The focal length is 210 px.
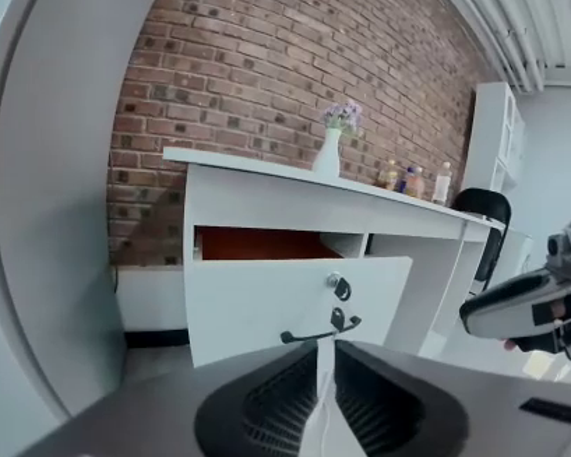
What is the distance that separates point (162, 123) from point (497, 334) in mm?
943

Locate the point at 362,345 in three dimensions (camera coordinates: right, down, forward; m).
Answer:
(0.037, 0.060, 0.093)

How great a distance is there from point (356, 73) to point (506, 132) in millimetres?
1364

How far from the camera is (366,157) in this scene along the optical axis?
99.8 centimetres

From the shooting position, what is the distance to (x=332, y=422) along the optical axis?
52.4 centimetres

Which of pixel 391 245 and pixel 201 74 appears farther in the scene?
pixel 391 245

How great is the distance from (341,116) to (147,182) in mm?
718

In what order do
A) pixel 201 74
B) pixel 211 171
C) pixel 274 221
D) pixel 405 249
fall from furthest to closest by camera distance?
pixel 405 249 → pixel 201 74 → pixel 274 221 → pixel 211 171

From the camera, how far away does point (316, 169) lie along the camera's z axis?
29.70 inches

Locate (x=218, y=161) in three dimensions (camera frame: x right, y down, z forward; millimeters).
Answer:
(-71, -70, 219)

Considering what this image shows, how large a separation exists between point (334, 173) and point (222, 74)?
1.822 ft

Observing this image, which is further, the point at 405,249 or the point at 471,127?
the point at 471,127

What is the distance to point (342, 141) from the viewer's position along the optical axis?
93.1 cm

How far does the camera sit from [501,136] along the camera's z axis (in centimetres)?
98.0

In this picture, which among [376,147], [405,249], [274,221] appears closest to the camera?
[274,221]

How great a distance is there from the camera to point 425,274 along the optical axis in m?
0.723

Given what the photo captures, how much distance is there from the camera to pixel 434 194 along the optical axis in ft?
2.652

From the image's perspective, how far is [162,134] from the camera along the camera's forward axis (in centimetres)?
68.4

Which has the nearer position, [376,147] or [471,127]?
[376,147]

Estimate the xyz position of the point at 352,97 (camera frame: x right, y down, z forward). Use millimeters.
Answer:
(293, -631, 882)

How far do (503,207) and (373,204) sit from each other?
4.564 feet

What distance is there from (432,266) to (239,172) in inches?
31.23

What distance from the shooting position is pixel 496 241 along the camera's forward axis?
97.2 centimetres
